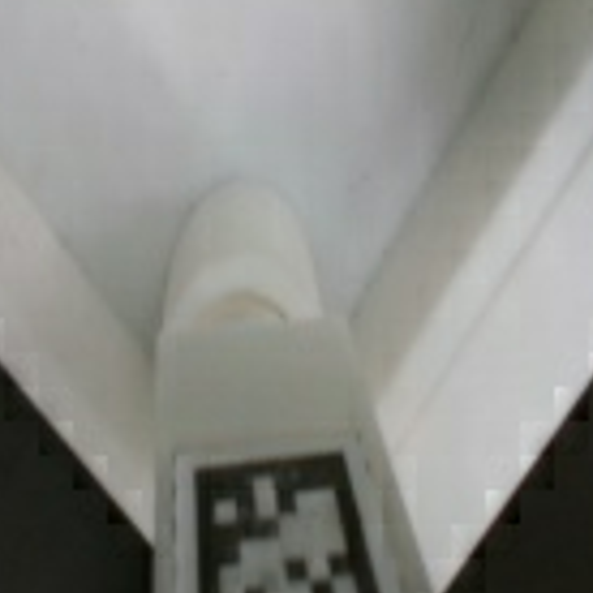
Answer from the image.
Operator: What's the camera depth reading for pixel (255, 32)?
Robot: Approx. 13.6 cm
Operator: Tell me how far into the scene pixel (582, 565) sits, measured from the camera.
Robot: Approx. 17.2 cm
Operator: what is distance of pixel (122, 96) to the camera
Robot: Approx. 13.7 cm
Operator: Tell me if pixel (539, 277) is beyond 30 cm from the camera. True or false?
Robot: False
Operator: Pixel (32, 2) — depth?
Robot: Approx. 13.2 cm
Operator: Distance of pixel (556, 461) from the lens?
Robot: Approx. 16.5 cm
